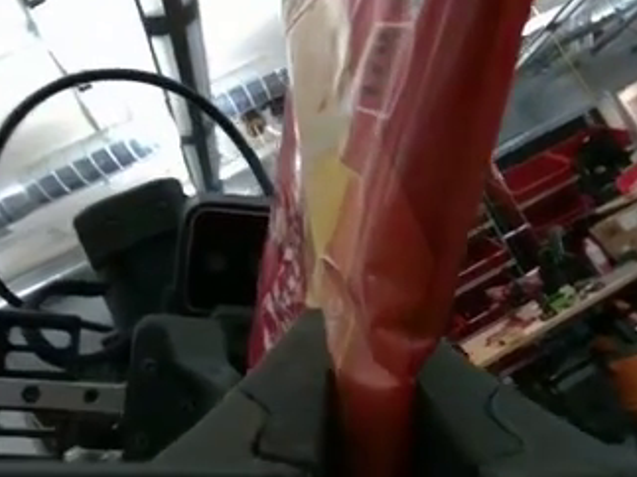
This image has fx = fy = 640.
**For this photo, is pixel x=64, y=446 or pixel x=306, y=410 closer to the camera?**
Pixel x=306, y=410 sits closer.

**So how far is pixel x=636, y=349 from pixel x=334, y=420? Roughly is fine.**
~3.21 meters

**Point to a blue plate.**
This photo doesn't show any blue plate.

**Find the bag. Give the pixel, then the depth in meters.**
x=407, y=101, 0.07 meters

